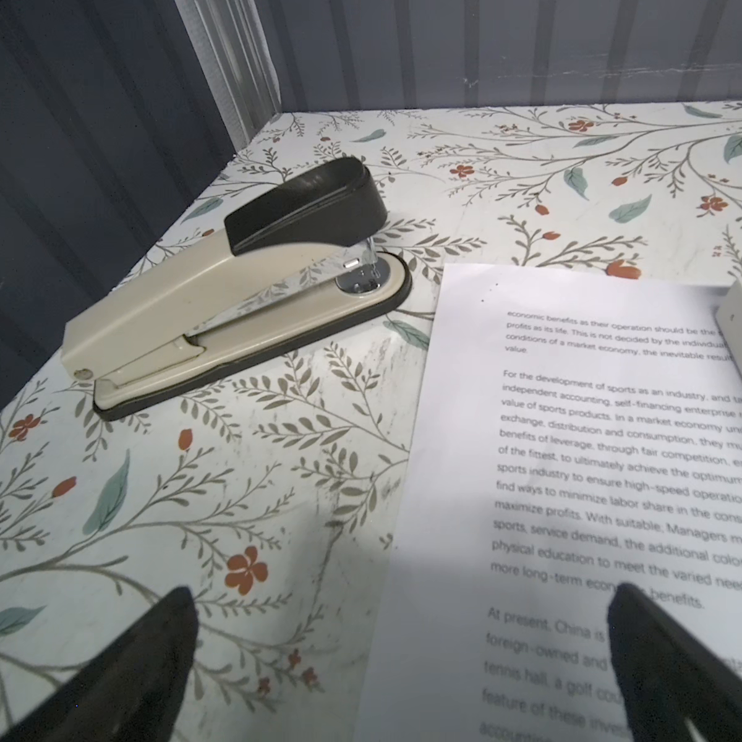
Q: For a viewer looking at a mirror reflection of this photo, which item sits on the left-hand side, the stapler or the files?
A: The files
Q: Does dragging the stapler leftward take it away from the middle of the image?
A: Yes
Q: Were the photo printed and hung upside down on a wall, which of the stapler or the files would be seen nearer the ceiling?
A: The files
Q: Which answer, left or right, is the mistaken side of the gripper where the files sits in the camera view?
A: Left
